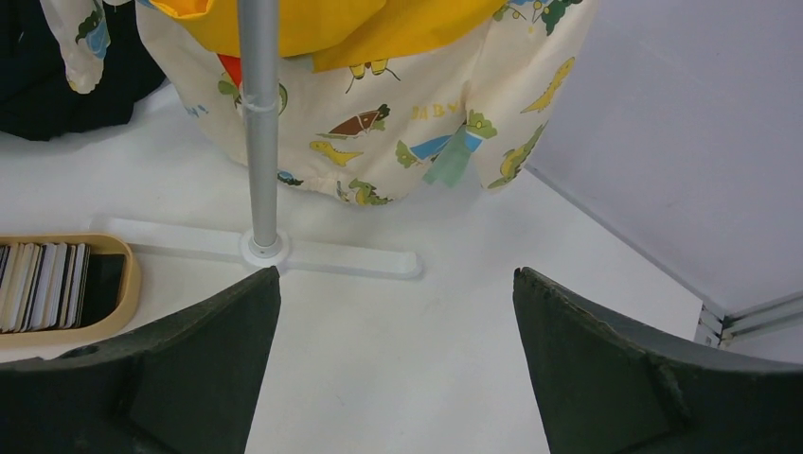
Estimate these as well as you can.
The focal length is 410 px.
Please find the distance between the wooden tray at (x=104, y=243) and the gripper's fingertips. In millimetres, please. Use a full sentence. The distance separating the wooden tray at (x=104, y=243) from the fingertips is 405 mm.
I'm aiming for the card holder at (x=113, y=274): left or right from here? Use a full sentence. The lateral correction needed for the card holder at (x=113, y=274) is to the left.
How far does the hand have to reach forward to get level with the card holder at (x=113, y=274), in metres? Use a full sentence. Projected onto the approach axis, the distance from the fingertips to the card holder at (x=113, y=274) comes to 0.14 m.
